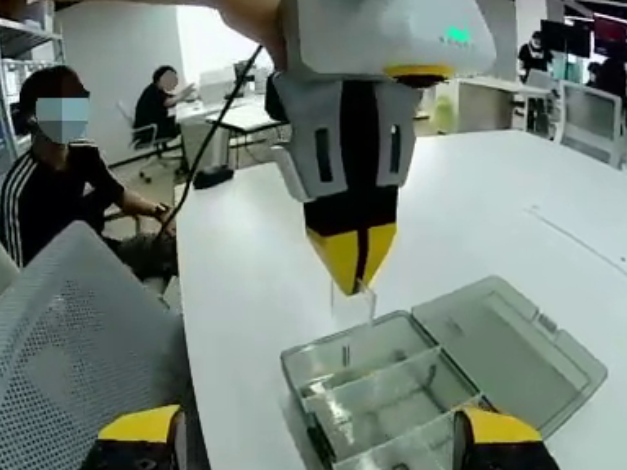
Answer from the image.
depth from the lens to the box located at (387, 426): 0.235 meters
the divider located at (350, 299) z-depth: 0.213 meters
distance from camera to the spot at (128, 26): 3.122 meters
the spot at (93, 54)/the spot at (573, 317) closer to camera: The spot at (573, 317)
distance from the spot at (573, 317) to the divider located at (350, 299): 0.295 meters
